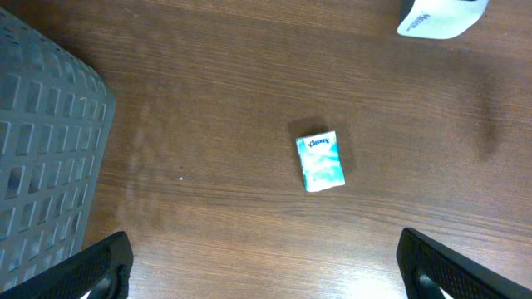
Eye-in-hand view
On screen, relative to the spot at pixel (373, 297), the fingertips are higher.
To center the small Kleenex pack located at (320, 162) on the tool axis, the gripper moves 7.1 cm to the right and 10.1 cm down.
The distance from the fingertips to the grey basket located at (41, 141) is 25.2 cm.
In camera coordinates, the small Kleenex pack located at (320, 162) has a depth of 36.2 cm.
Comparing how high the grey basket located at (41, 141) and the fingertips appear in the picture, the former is higher.
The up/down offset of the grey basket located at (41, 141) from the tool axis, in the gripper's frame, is 2.7 cm down.
